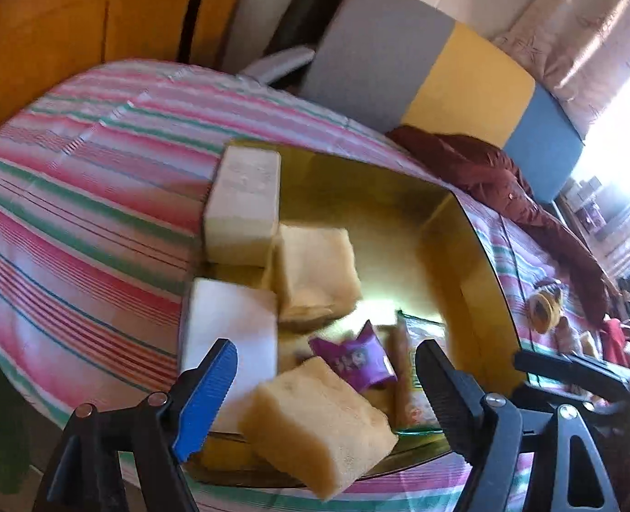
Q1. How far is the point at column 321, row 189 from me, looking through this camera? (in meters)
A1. 0.30 meters

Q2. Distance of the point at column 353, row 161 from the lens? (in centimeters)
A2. 28 centimeters

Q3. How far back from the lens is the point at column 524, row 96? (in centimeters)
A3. 67 centimeters

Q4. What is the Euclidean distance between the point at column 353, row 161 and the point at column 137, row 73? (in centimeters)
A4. 46 centimeters

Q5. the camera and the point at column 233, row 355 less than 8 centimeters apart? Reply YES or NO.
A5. NO

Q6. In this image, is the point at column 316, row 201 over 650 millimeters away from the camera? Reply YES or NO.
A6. NO

